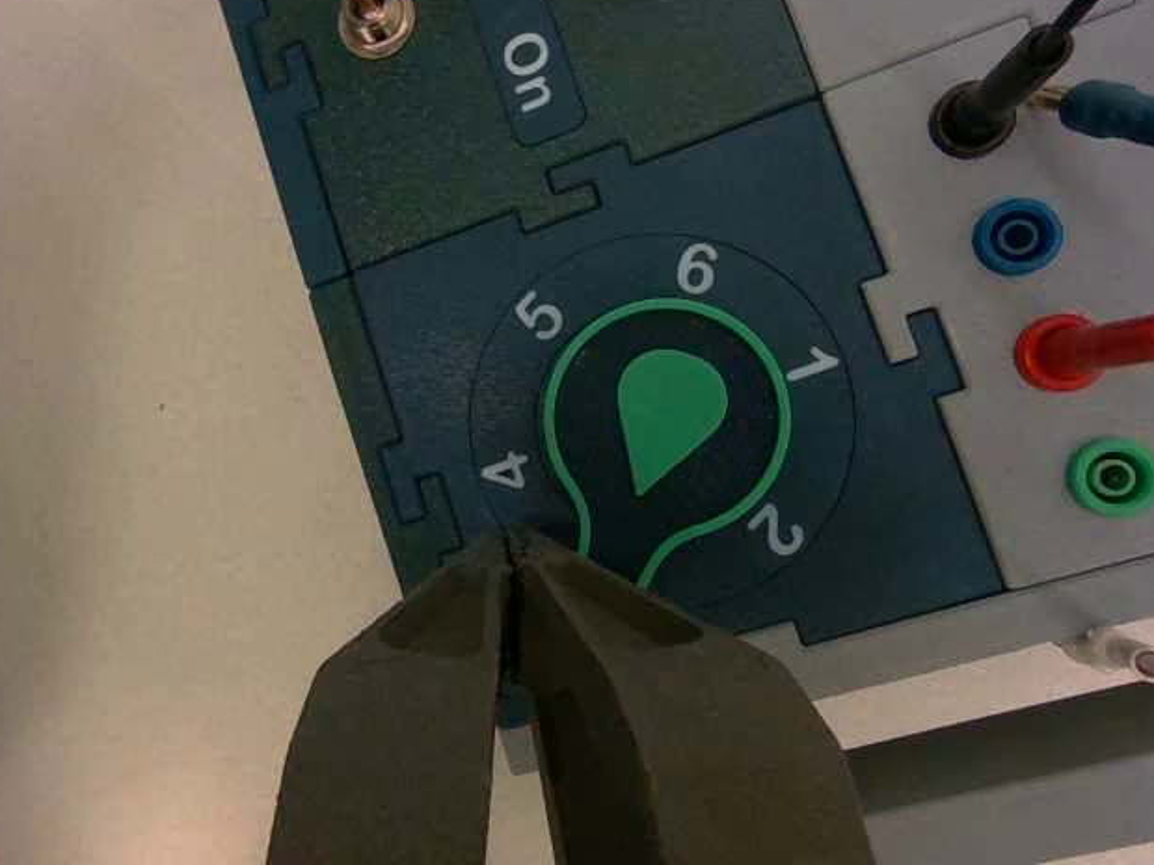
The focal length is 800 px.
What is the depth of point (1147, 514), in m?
0.137
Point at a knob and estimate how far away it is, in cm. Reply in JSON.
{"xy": [670, 423], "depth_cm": 13.4}
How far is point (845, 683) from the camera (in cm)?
14.6
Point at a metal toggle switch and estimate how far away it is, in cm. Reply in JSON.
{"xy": [375, 13], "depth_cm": 16.4}
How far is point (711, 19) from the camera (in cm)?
15.4
